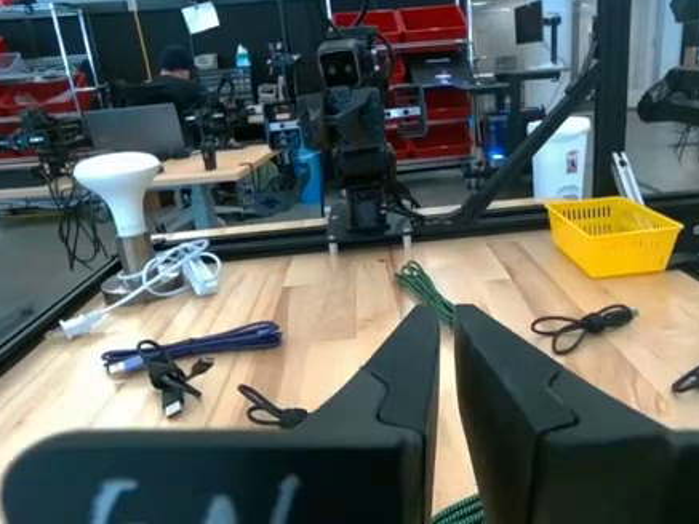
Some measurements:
Question: Are my finger tips less than 13 cm off from the black strap near (x=277, y=414)?
Answer: no

